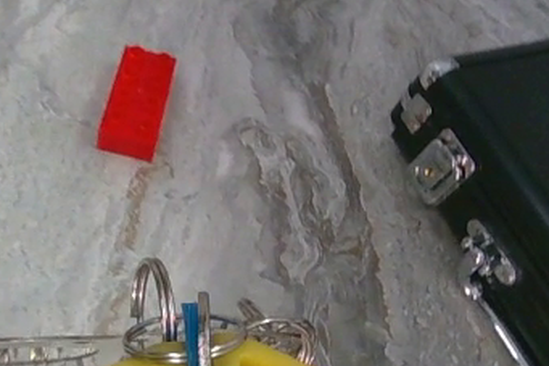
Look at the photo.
- the red block z distance from camera: 33.6cm
- grip width for the red block: 3.0cm
